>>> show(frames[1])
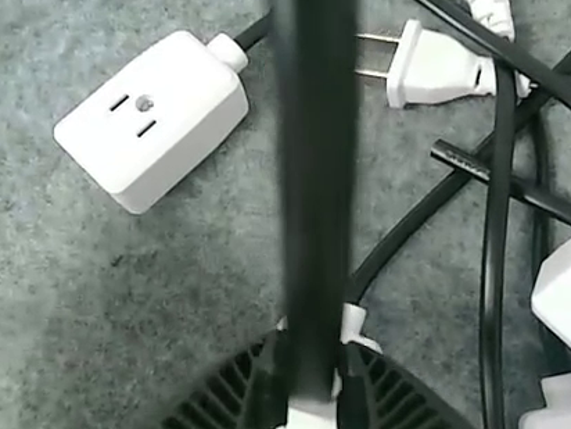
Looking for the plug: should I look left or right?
left
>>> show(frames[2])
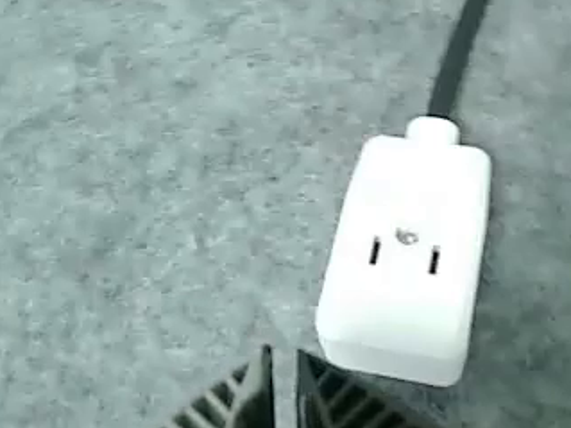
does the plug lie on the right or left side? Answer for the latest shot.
right
